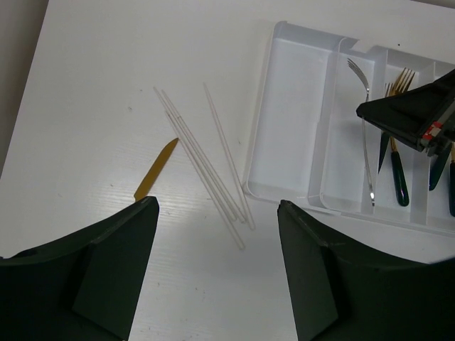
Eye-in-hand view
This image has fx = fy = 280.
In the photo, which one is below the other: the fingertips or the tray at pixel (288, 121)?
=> the fingertips
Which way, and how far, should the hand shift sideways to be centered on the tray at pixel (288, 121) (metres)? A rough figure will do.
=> 0.10 m right
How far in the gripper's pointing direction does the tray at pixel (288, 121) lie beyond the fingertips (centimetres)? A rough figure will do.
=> ~26 cm
